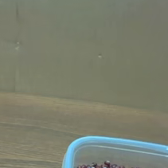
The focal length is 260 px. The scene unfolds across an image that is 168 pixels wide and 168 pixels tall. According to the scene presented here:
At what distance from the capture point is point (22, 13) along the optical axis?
0.57m

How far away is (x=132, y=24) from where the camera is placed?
573 millimetres

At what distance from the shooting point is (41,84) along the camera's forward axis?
61.8 centimetres

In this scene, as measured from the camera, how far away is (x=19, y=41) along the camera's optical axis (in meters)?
0.59

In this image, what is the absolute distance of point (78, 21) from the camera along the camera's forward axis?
0.57 m

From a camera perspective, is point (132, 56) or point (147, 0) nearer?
point (147, 0)

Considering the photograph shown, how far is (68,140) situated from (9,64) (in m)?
0.26

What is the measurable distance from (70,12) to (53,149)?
0.30m

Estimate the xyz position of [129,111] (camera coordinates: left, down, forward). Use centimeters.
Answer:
(-9.8, 6.3, 60.2)

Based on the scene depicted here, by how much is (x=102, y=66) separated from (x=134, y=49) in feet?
0.25

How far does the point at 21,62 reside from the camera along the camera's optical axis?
0.60m

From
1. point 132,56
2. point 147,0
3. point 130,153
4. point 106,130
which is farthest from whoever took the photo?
point 132,56

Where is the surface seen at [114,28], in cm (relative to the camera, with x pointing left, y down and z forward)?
(-6.0, -11.7, 57.6)

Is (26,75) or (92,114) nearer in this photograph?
(92,114)

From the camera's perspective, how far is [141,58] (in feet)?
1.95

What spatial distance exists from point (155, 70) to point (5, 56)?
1.113 ft

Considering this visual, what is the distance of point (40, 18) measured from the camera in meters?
0.57
